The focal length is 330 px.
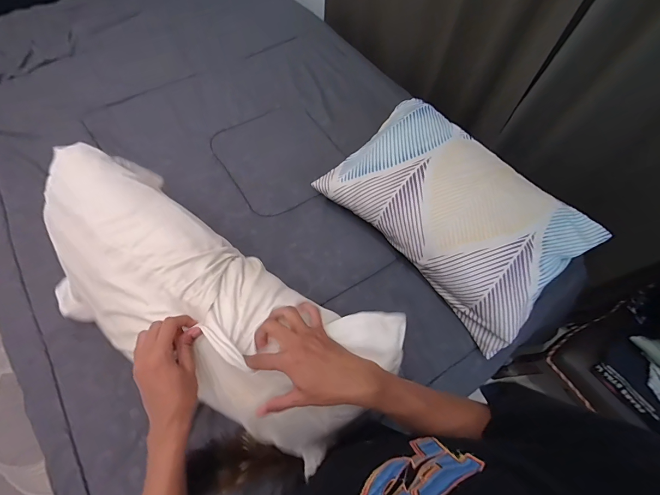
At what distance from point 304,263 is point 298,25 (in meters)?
0.952

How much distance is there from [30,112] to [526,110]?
1468 mm

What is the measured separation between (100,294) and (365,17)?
1.281m

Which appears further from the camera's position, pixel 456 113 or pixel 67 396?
pixel 456 113

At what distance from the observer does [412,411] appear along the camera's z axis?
1.201 feet

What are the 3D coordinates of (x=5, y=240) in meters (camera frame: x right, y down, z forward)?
(-0.842, -0.018, 0.863)

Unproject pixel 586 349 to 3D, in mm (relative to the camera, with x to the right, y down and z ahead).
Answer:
(695, 276, 903)

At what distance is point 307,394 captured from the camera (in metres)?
0.366

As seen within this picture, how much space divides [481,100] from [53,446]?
1407 millimetres

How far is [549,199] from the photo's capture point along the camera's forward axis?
80.8 centimetres

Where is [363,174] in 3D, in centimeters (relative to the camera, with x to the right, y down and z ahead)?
(8.5, -18.8, 85.2)

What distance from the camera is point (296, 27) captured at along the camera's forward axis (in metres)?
1.248

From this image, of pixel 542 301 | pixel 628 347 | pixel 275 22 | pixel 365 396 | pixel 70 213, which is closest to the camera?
pixel 365 396

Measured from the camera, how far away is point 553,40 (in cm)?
79.4

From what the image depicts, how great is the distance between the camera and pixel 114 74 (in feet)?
3.727

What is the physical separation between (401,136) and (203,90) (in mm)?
658

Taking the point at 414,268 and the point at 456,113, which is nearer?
the point at 414,268

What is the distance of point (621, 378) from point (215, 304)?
0.998m

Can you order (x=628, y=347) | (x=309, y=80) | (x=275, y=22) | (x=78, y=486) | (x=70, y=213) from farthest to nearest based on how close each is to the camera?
(x=275, y=22), (x=309, y=80), (x=628, y=347), (x=78, y=486), (x=70, y=213)

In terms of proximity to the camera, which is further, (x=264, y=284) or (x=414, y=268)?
(x=414, y=268)

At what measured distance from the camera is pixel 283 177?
3.281 ft

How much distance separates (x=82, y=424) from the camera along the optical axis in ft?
2.271

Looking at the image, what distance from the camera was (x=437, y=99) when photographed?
1189 millimetres
